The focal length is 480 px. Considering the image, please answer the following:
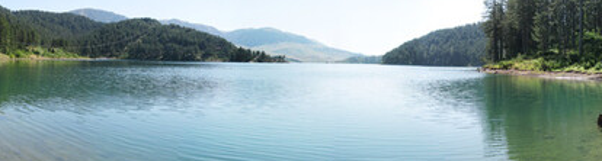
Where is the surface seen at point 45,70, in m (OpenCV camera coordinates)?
(-31.52, -1.26, 55.91)

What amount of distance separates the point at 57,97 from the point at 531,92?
29706 millimetres

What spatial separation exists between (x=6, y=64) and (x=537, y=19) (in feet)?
271

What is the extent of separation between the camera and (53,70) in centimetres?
5646

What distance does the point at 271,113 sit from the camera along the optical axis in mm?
21033

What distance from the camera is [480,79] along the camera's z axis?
172ft

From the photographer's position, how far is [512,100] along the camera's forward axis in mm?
28118

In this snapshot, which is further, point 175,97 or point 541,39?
point 541,39

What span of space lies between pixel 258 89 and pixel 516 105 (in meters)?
17.7

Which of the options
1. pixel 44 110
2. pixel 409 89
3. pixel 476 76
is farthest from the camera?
pixel 476 76

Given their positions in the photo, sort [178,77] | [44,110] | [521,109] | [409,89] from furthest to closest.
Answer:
[178,77] > [409,89] > [521,109] > [44,110]

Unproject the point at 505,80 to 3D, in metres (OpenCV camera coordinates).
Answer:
(19.50, -0.13, 48.07)

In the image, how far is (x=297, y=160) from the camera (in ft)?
40.0

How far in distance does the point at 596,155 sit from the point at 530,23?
69200 millimetres

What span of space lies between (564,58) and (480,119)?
148 feet

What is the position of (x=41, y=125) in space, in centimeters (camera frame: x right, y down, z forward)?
(-865, 148, 1518)

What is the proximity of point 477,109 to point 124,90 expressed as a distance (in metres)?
20.5

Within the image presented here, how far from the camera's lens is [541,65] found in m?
60.4

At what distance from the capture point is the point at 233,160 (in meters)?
11.8

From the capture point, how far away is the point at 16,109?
18.3 m

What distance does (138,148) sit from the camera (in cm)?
1255

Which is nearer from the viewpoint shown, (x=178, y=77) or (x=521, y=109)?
(x=521, y=109)

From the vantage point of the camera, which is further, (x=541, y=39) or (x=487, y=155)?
(x=541, y=39)
